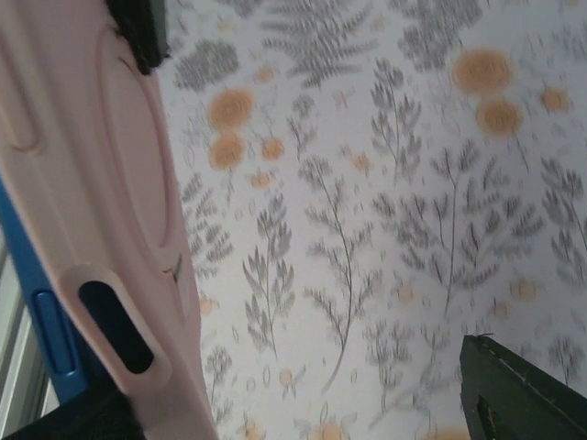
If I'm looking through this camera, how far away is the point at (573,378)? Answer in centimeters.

20.0

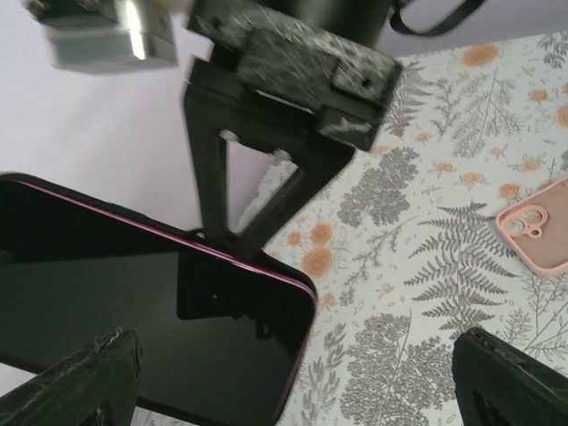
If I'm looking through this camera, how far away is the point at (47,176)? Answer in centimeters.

37.9

